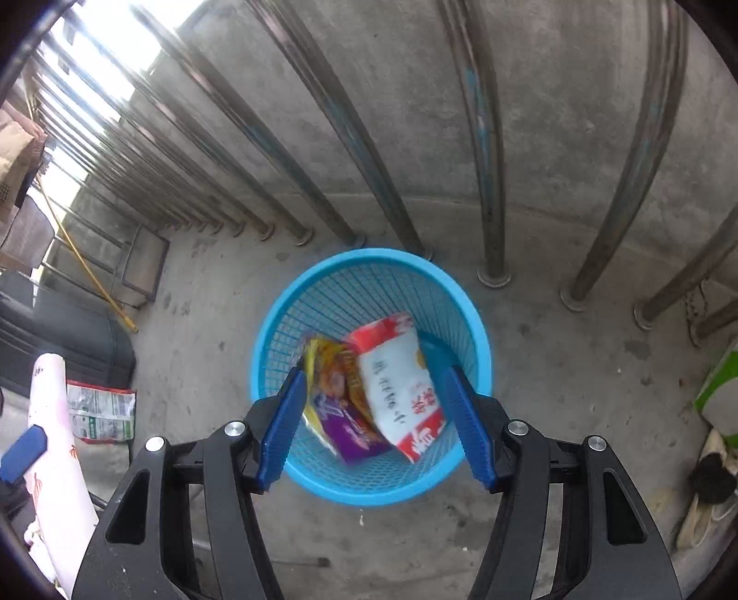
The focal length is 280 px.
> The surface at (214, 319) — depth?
From the lens, the surface at (214, 319) is about 73.9 centimetres away.
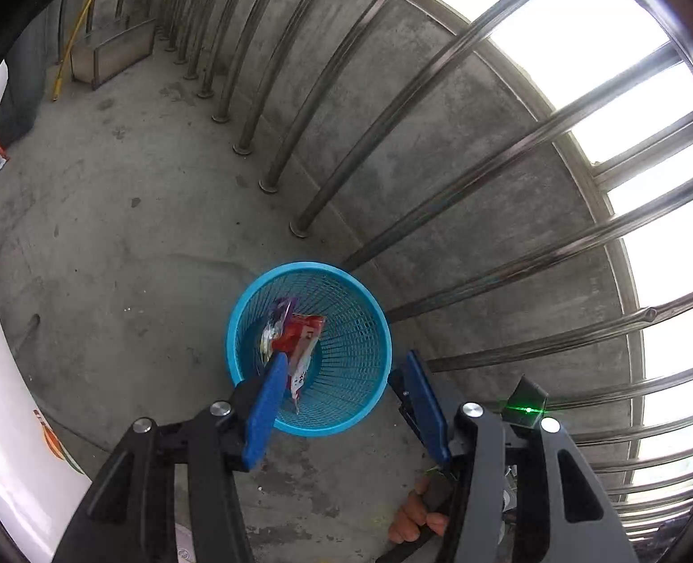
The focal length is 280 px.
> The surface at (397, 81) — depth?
From the lens, the surface at (397, 81) is about 44.1 centimetres away.
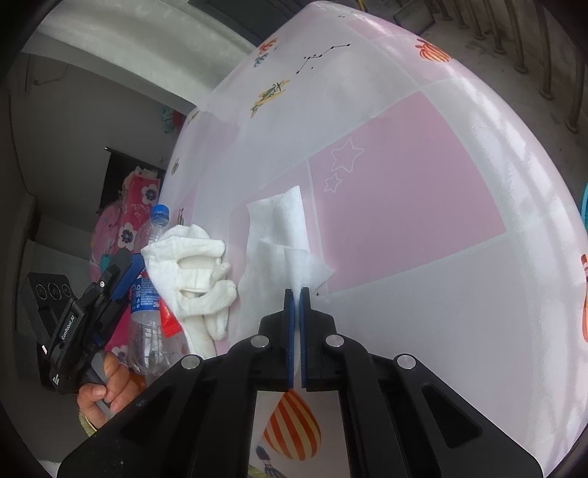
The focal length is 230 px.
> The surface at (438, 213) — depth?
From the lens, the surface at (438, 213) is about 9.9 centimetres away.
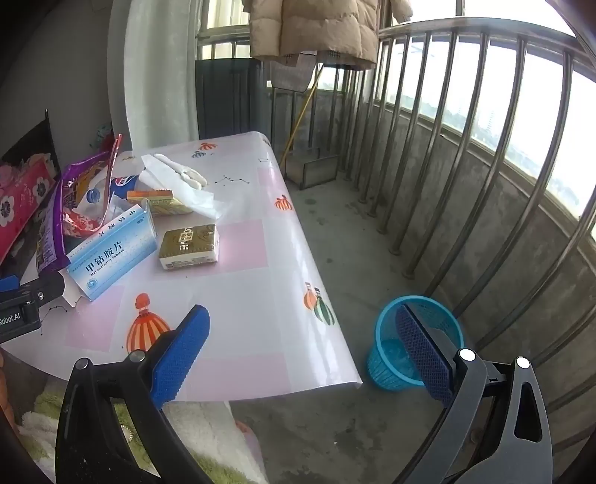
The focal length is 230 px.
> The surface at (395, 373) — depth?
From the lens, the surface at (395, 373) is about 45.4 centimetres away.
